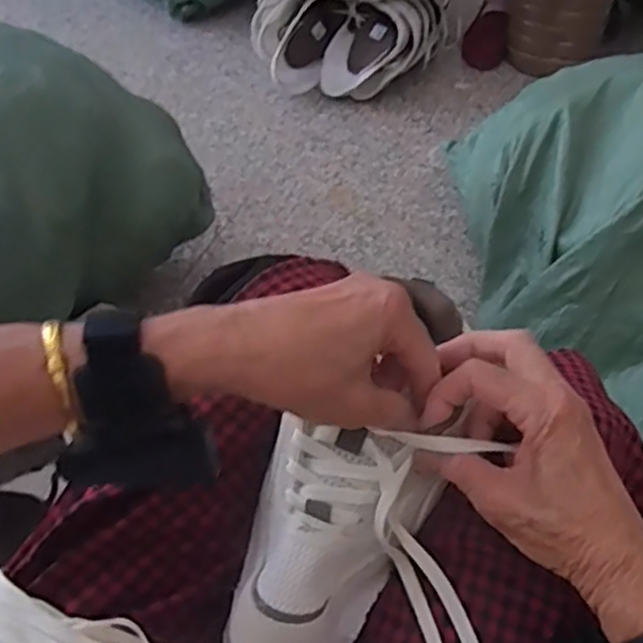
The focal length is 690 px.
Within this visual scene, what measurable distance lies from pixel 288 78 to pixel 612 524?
3.953 feet

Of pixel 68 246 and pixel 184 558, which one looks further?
pixel 68 246

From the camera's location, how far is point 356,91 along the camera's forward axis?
135.2 cm

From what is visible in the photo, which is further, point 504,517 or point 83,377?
point 504,517

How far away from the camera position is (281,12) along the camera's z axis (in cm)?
132.8

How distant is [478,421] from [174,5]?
1.356m

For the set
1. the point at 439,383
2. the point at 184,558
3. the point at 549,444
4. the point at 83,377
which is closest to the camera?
the point at 83,377

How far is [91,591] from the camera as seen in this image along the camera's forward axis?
1.301 ft

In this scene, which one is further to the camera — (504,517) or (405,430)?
(405,430)

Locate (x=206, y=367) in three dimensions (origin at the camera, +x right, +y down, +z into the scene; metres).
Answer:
(-0.049, 0.020, 0.302)

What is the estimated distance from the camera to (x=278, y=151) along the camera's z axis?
1.269 m

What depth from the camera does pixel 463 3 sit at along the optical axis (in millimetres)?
1530

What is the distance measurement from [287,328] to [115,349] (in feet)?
0.246

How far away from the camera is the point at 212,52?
1.461 meters

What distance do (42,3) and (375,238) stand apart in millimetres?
958

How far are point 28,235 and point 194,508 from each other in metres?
0.409

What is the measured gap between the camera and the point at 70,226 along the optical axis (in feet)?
2.471

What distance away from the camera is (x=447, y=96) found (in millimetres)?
1381

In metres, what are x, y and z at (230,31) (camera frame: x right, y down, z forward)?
(-0.190, -0.620, 1.518)

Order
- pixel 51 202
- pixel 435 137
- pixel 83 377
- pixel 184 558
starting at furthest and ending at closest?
pixel 435 137 → pixel 51 202 → pixel 184 558 → pixel 83 377

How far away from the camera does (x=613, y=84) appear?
0.842m

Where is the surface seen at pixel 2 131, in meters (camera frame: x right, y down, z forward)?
(-0.296, -0.177, 0.673)

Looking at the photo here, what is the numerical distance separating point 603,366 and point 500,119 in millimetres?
436
